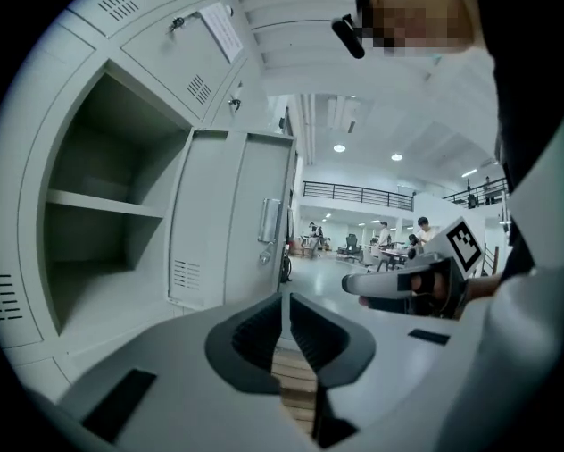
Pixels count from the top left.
How far does point <399, 283> lie from the point of view of this shot? Answer: About 4.3 in
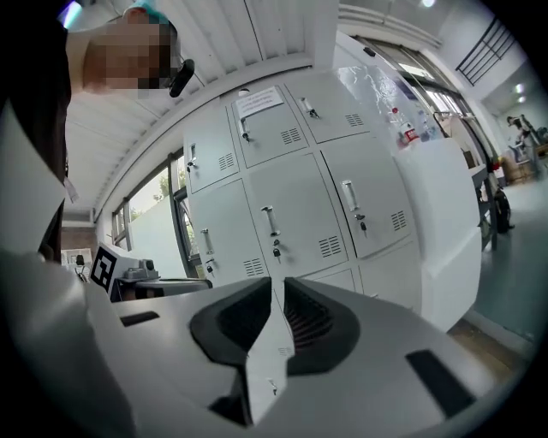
How far does point <268, 250> lie from the point of view of this shot? Answer: About 18.1 in
